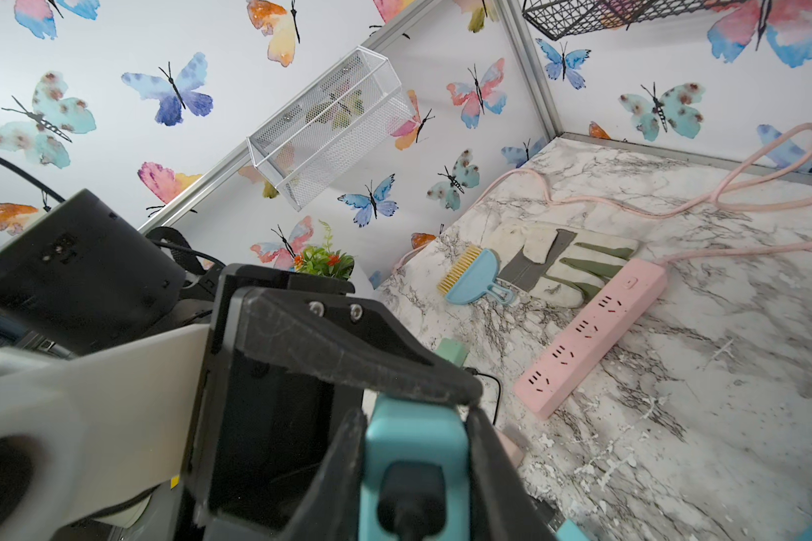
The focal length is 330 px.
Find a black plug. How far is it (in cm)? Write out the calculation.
Position in the image: (410, 503)
Edges: (378, 501), (445, 501)
Span in the image = 445 − 378 = 67 px
Physical span ≈ 1.3 cm
Distance = focal length × physical span ÷ span in the image = 330 × 1.3 ÷ 67 = 6.4 cm
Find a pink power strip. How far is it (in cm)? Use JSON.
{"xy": [593, 337], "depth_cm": 39.5}
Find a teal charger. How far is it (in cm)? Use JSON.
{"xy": [414, 440], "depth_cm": 7.5}
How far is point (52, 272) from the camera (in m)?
0.124
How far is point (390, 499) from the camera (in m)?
0.065
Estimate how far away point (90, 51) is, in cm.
54.9
